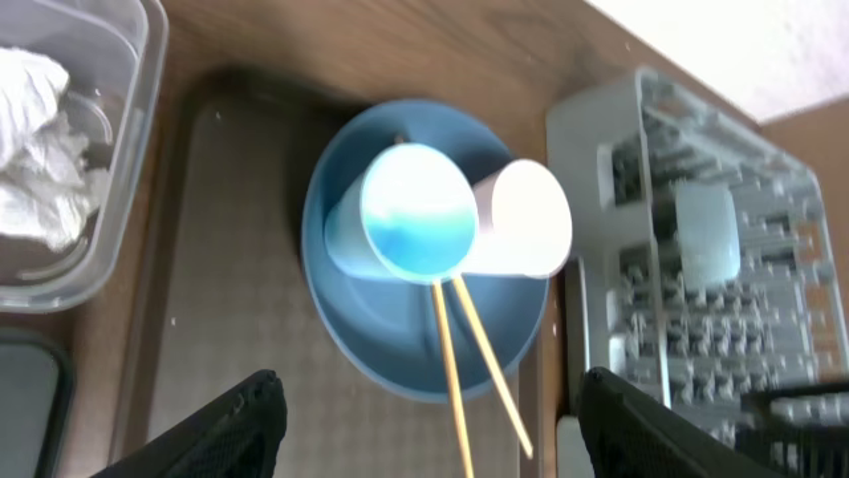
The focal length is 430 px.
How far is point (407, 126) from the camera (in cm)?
31.4
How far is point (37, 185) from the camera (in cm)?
16.9
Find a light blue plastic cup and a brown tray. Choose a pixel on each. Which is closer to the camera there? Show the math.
Light blue plastic cup: at (402, 219), depth ≈ 28.7 cm
Brown tray: at (226, 320), depth ≈ 25.3 cm
Compare the depths: 25.3 < 28.7
Closer to the camera: brown tray
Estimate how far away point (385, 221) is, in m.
0.297
